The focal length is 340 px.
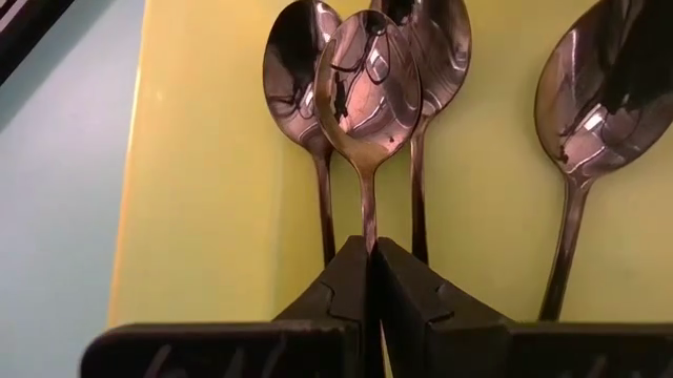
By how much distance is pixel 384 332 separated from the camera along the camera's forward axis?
0.293 feet

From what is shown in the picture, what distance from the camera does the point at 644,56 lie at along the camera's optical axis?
0.319ft

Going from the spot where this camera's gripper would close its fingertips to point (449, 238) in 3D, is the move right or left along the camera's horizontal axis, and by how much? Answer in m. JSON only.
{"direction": "right", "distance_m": 0.029}

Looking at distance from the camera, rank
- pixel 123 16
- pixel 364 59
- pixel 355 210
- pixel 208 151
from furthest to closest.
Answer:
1. pixel 123 16
2. pixel 208 151
3. pixel 355 210
4. pixel 364 59

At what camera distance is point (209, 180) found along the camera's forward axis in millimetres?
147

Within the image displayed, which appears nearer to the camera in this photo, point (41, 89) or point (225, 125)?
point (225, 125)

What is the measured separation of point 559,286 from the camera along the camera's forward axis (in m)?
0.107

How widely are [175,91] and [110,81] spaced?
0.042 m

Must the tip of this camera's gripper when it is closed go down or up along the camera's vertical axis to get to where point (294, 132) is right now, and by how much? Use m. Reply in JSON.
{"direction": "up", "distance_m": 0.040}

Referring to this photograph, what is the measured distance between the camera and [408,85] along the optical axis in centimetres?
10.5

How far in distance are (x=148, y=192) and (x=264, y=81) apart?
0.259ft

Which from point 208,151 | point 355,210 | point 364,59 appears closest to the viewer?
point 364,59

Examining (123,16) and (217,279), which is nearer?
(217,279)

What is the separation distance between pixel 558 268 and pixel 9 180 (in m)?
0.255

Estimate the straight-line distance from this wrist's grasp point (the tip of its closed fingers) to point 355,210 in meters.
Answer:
0.023

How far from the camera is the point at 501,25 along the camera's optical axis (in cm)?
12.4

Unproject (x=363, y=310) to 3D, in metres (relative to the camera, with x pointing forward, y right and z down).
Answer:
(0.063, 0.004, 0.022)

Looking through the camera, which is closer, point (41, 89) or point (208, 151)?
point (208, 151)

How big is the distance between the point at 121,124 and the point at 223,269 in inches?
3.60

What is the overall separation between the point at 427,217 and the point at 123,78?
0.531ft

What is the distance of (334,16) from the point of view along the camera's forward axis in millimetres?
115

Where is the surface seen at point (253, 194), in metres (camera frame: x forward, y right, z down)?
(0.140, -0.035, 0.001)

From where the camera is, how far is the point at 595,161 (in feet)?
0.341

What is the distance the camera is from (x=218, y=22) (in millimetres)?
157

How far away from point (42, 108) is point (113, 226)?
0.083m

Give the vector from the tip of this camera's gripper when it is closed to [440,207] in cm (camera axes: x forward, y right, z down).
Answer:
(1.2, 2.6, -1.4)

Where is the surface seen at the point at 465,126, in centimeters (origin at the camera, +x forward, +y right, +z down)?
(12.4, 4.6, -2.4)
